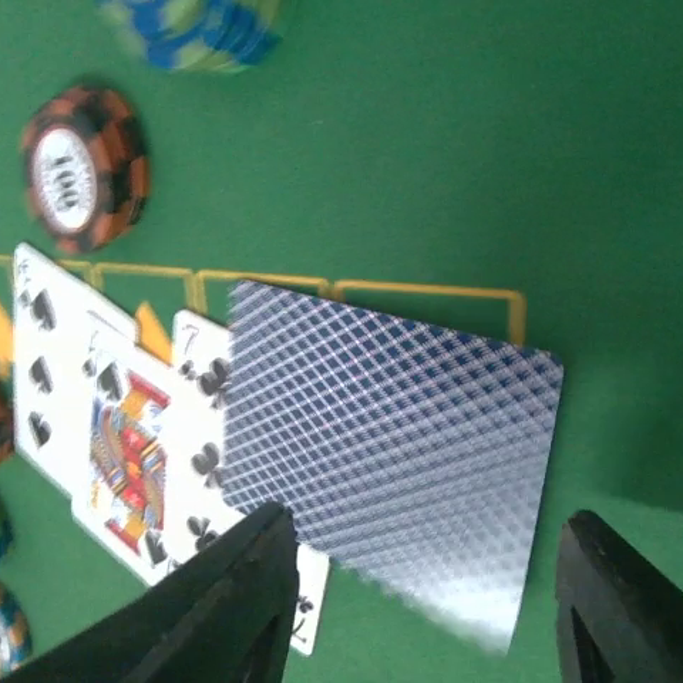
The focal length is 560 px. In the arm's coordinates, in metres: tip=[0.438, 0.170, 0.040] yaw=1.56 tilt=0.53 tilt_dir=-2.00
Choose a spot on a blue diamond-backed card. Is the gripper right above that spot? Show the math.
Blue diamond-backed card: pixel (401, 433)
Where the gripper would land: (485, 482)
Gap right in the image ≈ -0.020 m
Gap up in the image ≈ 0.007 m
Image right, in the arm's axes = (cos(yaw), sin(yaw)) = (cos(1.56), sin(1.56)) = (0.011, 1.000)
Image up, in the arm's axes = (-sin(yaw), cos(yaw)) = (-1.000, 0.011)
Move = gap right * image right + gap up * image up = -0.020 * (0.011, 1.000) + 0.007 * (-1.000, 0.011) = (-0.007, -0.020) m
New position = tip + move = (0.438, 0.170) + (-0.007, -0.020) = (0.431, 0.150) m
Length of the move = sqrt((-0.007)^2 + (-0.020)^2) = 0.021 m
Lined up (within 0.02 m)? 0.021 >= 0.02, so no
